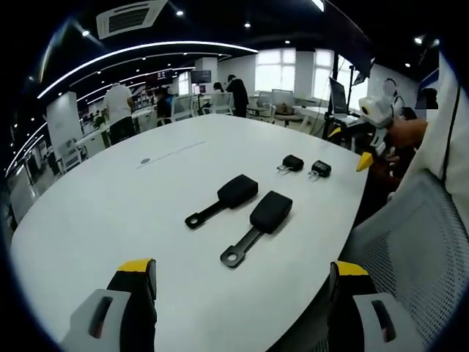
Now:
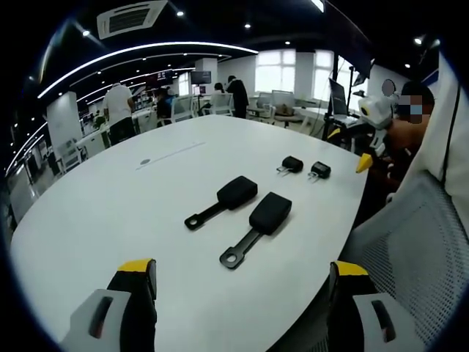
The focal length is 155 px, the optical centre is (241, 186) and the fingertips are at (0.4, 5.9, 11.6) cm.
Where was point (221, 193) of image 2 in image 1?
[222, 191]
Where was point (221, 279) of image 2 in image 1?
[222, 279]
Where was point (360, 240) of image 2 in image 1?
[360, 239]
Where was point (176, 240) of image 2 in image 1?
[177, 239]
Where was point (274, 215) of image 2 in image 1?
[274, 214]
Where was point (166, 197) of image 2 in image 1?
[168, 196]
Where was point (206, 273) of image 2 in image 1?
[206, 273]
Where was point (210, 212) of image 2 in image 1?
[211, 211]
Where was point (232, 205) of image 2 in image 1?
[233, 204]
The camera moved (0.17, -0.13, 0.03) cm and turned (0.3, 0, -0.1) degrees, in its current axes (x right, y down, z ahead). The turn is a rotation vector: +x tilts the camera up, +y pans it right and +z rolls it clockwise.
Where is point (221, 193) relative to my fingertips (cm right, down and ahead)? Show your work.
In image 1: (222, 191)
Lens distortion: small
Corrected for the turn = (222, 191) rotated by (-0.3, 0, 0.1) degrees = (222, 192)
Disparity in x = 222 − 221 = 1 px, too small to triangulate
Depth by eye ≈ 29.6 cm
Right of the camera = (x − centre x) × depth / focal length = (221 − 241) × 29.6 / 155 = -3.8 cm
Down from the camera = (y − centre y) × depth / focal length = (193 − 186) × 29.6 / 155 = 1.3 cm
Offset = (right, down, depth) − fingertips = (-3.8, 1.3, 29.6) − (0.4, 5.9, 11.6) = (-4.2, -4.6, 18.0) cm
Between the fingers? no
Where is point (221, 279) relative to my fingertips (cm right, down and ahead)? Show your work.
In image 1: (222, 279)
Lens distortion: too large to triangulate
Depth by eye ≈ 18.4 cm
Right of the camera ≈ -2.7 cm
Down from the camera ≈ 12.7 cm
Offset = (right, down, depth) − fingertips = (-2.7, 12.7, 18.4) − (0.4, 5.9, 11.6) = (-3.1, 6.8, 6.8) cm
Between the fingers? no
